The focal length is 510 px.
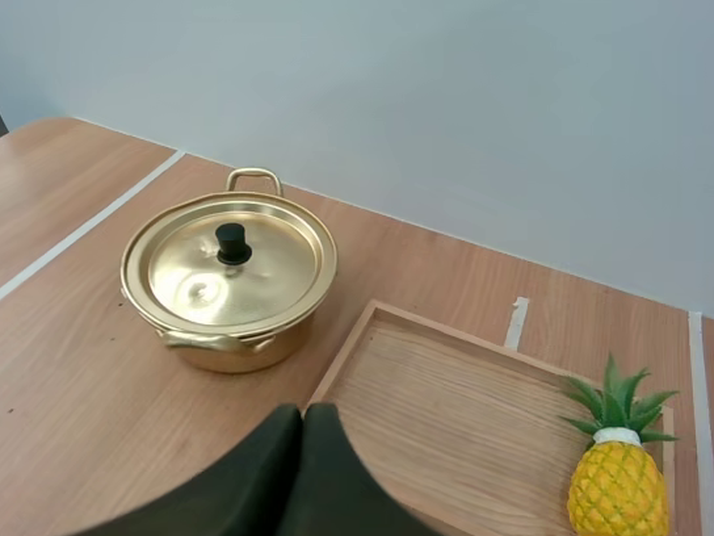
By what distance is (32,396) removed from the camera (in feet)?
1.303

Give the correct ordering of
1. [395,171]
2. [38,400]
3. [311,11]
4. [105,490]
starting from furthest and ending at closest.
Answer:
[395,171], [311,11], [38,400], [105,490]

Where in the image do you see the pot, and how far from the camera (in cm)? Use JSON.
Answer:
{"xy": [227, 276], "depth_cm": 39.9}

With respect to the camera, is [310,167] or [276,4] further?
[310,167]

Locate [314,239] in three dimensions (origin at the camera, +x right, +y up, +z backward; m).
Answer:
(-0.037, 0.024, -0.446)

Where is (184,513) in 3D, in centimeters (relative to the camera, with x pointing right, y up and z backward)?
(-2.1, -3.1, -6.2)

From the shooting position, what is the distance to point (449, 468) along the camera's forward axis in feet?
1.197

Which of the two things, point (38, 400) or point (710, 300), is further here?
point (710, 300)

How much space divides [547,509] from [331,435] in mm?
316

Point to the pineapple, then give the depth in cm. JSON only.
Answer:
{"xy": [617, 493], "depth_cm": 30.1}

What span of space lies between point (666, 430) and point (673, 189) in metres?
0.204

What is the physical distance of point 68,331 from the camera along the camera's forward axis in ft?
1.461

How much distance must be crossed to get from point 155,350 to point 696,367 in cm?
48.2

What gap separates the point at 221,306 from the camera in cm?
38.1

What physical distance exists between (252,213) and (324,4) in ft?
0.647

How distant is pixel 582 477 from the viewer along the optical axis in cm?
32.3

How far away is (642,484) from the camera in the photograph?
0.302 m

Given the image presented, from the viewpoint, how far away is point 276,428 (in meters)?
0.098

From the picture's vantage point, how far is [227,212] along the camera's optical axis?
468 millimetres
